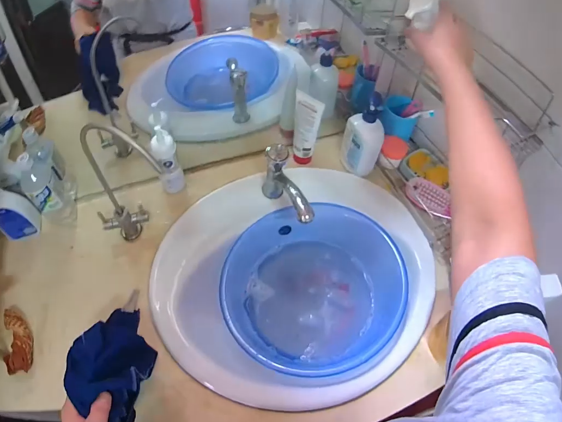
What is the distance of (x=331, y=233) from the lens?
702mm

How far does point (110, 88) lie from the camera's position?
82.2cm

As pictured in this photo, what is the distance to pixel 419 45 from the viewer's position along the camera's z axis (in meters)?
0.389

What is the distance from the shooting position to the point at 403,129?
70.2cm

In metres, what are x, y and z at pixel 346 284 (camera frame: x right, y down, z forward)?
(0.135, 0.150, 0.670)

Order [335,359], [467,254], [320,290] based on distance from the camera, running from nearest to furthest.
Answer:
1. [467,254]
2. [335,359]
3. [320,290]

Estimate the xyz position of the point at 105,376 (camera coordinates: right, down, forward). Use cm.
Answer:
(-21.3, 21.3, 34.3)

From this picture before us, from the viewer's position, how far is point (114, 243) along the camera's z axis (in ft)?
2.027

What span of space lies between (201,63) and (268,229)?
60.9cm

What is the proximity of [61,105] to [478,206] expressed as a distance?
0.994 metres

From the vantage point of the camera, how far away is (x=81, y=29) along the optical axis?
83.4cm

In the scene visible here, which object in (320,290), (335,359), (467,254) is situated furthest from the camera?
(320,290)

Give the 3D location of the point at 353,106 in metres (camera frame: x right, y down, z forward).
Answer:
(0.180, -0.254, 0.784)

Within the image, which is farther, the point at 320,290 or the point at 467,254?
the point at 320,290

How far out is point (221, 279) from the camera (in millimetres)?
588

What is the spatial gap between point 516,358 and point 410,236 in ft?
1.563

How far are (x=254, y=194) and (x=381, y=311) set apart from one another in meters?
0.351

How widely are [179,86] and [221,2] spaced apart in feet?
2.564

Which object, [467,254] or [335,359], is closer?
[467,254]

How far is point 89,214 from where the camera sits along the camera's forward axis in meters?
0.642

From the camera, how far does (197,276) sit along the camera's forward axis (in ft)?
1.923

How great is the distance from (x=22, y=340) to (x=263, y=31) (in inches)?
43.50
